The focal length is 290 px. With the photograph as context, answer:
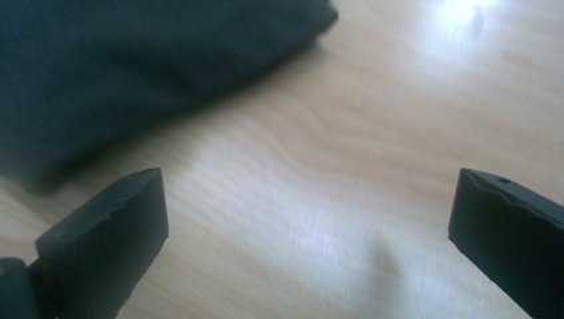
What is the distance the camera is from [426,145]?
0.151 meters

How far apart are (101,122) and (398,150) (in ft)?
0.488

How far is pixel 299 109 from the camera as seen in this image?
16.0 centimetres

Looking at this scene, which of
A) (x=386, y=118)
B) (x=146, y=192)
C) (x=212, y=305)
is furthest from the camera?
(x=386, y=118)

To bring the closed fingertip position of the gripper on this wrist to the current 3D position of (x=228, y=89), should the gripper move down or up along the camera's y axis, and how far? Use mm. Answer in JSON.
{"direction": "up", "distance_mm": 46}

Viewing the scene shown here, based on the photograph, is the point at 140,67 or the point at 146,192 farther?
the point at 140,67

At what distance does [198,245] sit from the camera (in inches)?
4.93

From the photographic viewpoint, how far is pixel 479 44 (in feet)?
0.612

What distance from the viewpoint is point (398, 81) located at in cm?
17.1

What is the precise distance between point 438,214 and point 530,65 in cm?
12.5

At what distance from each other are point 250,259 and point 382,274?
56 millimetres

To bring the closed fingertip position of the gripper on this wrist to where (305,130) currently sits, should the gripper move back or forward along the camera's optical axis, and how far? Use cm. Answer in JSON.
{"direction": "forward", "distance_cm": 4.1}

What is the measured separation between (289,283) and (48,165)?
0.123m

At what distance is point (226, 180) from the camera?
0.140 meters

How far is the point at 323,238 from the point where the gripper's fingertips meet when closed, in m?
0.034

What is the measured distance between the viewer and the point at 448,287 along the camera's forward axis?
0.388 ft

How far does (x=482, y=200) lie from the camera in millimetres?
76

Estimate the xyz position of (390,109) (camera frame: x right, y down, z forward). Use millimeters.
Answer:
(61, -28, 161)

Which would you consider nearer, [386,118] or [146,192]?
[146,192]

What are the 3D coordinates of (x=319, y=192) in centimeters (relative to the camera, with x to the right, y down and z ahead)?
(1.8, 1.6, 13.8)

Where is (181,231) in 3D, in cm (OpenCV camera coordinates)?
(-4.4, 3.2, 12.8)

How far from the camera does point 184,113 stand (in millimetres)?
159

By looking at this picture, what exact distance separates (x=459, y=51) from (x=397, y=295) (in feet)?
0.513

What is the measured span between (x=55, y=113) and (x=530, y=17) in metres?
0.295

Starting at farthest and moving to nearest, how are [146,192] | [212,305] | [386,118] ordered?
[386,118], [212,305], [146,192]

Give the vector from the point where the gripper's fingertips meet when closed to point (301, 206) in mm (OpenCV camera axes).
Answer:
(0, 15, 22)

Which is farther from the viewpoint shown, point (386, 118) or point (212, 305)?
point (386, 118)
